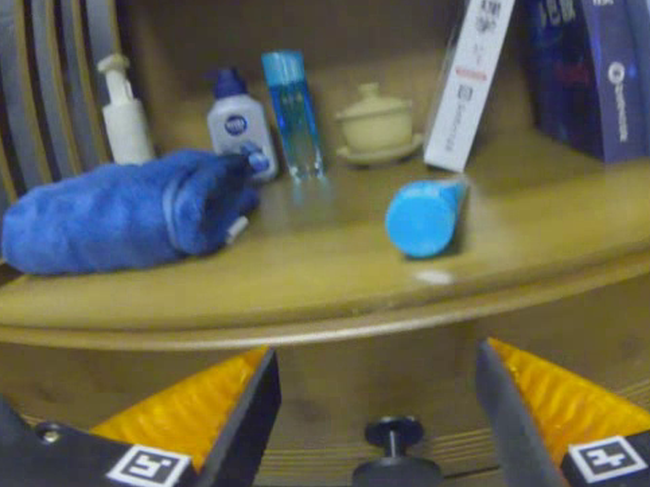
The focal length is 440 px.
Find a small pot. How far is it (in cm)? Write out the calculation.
Location: (377, 117)
Opposite edges: (339, 122), (411, 112)
Apparent span = √((411 - 339)² + (122 - 112)²) = 73 px
True span ≈ 6.6 cm
Distance from the camera = focal length · true span / apparent span = 440 · 6.6 / 73 = 39.8 cm
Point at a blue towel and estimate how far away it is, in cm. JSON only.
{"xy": [132, 215], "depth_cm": 22.4}
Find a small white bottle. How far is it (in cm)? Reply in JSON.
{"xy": [234, 131], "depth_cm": 42.6}
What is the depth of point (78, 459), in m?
0.054
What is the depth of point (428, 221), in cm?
19.1
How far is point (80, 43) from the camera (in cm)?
36.3
